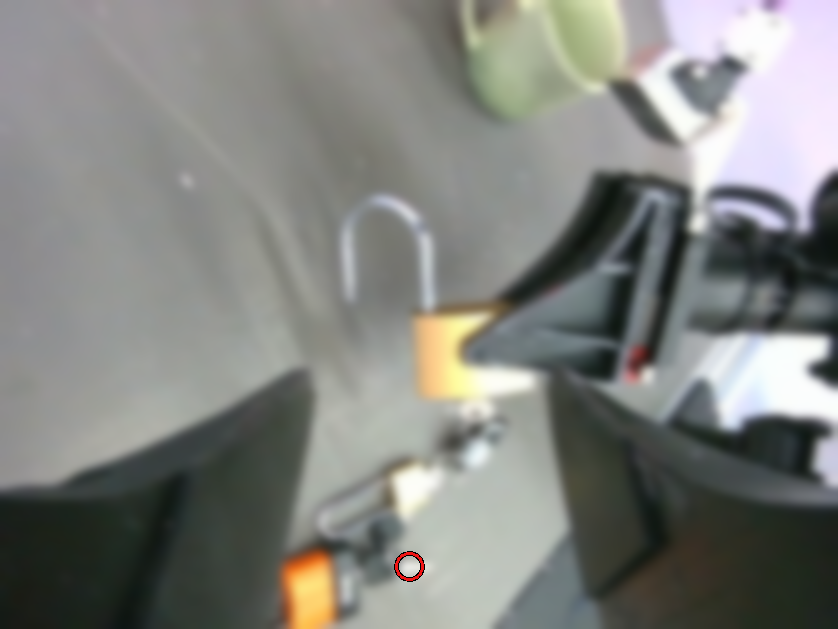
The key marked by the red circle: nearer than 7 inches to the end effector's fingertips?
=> no
